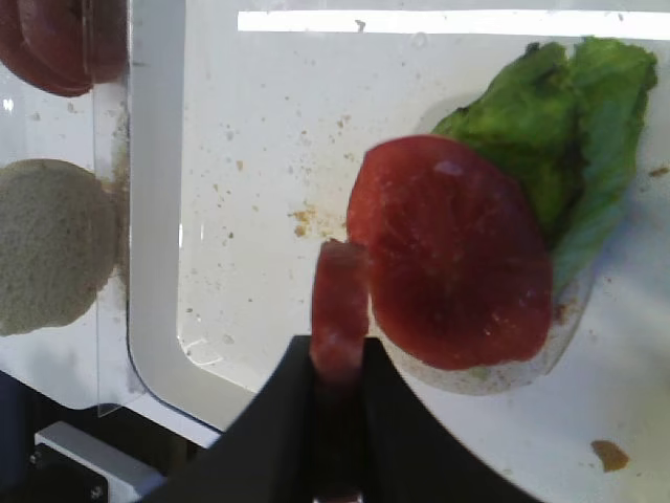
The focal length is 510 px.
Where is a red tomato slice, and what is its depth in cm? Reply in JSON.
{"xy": [447, 230], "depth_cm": 15.8}
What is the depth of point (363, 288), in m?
0.09
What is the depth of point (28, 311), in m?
0.24
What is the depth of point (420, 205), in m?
0.16
